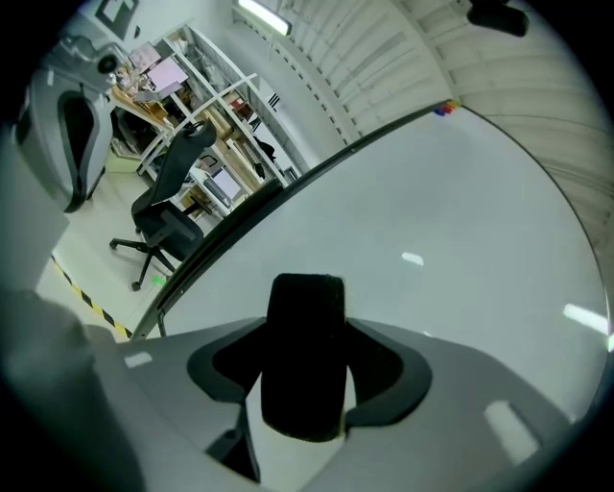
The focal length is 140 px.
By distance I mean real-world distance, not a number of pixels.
The direct distance between the point at (401,147) and the point at (230,191) works out to 172.4 cm.
The additional distance from the camera to the point at (222,123), beyond the point at (295,263), is 116.3 cm.
Relative to the camera, the point at (401,147) sits at a depth of 17.6 cm.
From the viewpoint of this photo, the point at (376,164) is 17.4 cm away.
Measured from the camera, the point at (230,191) is 148.0 cm away.
The distance from the point at (284,240) to the point at (376,164) is 16.1 cm.
Of the point at (284,240) and the point at (210,176), the lower depth value goes to the point at (284,240).
